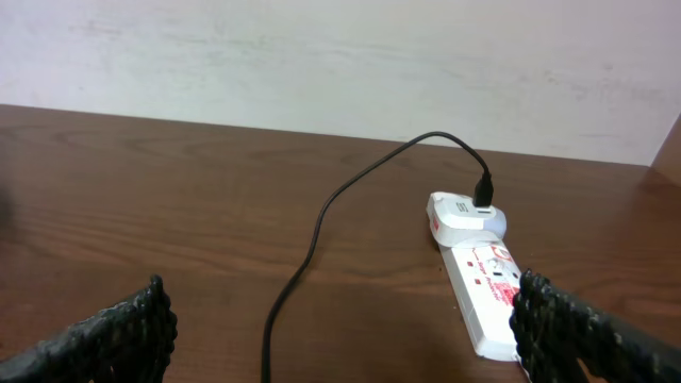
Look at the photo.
To be in line with the white adapter seen at <466, 227>, the fingertips should slide 12.3 centimeters to the right.
Counting only the direction the gripper points, the white adapter seen at <466, 227> is ahead of the jaw tips by 21.6 centimeters.
Laterally, the black plug lies away from the gripper tips by 14.2 centimeters to the right.
The gripper's remaining advance to be level with the black plug is 23.9 centimeters.
